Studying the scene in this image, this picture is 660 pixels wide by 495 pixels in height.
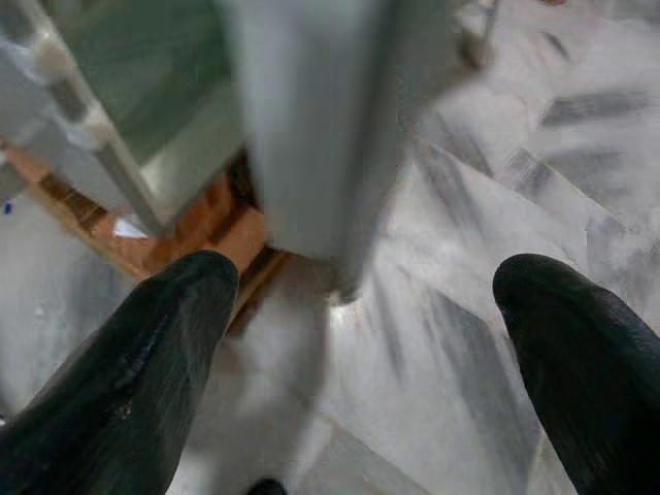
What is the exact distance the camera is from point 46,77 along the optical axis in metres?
0.282

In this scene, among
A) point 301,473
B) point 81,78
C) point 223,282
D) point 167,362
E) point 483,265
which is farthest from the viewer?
point 483,265

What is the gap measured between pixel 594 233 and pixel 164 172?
87.2 cm

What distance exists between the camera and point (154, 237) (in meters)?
0.535

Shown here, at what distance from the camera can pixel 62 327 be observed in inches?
28.25

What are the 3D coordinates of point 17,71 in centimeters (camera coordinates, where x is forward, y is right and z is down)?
(29.6, -22.4, -12.2)

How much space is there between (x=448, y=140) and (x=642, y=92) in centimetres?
58.7

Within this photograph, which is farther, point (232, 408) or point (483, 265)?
point (483, 265)

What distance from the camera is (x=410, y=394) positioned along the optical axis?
28.41 inches

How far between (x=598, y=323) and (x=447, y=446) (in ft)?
2.363

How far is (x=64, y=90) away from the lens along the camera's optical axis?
0.972 feet

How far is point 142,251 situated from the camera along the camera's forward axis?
598 millimetres

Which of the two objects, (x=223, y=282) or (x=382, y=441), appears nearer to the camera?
(x=223, y=282)

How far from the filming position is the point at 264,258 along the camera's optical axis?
750mm

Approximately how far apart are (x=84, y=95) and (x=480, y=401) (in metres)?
0.723

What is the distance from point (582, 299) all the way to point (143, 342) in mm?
73

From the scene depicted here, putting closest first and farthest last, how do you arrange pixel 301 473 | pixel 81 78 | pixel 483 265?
pixel 81 78, pixel 301 473, pixel 483 265

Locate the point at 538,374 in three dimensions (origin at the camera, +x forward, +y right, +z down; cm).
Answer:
(8.2, 4.1, 2.6)

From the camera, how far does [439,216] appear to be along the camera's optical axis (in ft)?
2.877

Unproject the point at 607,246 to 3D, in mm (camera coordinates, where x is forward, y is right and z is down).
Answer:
(883, 589, 8)

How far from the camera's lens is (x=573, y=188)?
36.91 inches

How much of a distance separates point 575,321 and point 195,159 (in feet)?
1.519

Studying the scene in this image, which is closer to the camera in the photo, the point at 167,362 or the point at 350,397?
the point at 167,362
